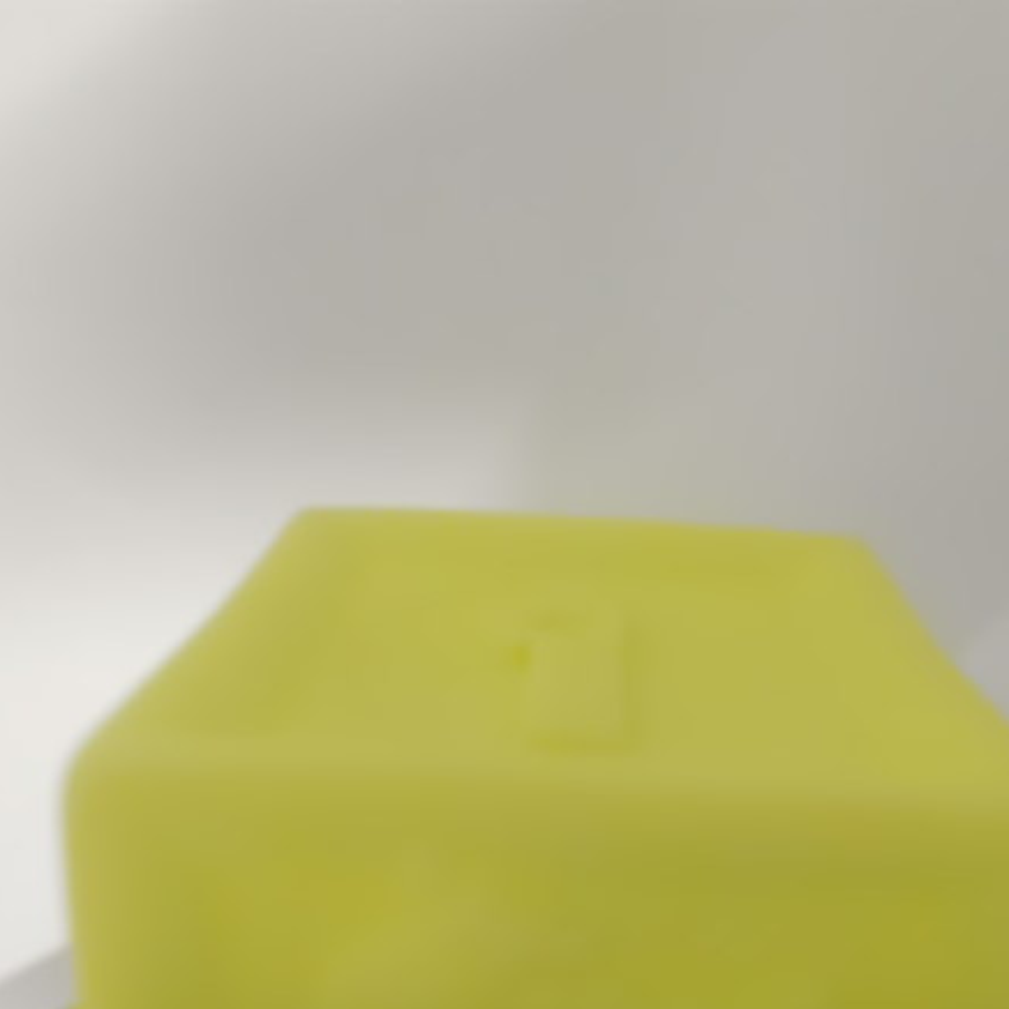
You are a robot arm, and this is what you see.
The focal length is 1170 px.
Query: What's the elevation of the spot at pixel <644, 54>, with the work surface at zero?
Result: About 0.0 inches.
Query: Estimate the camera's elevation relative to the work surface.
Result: About 5.6 inches.
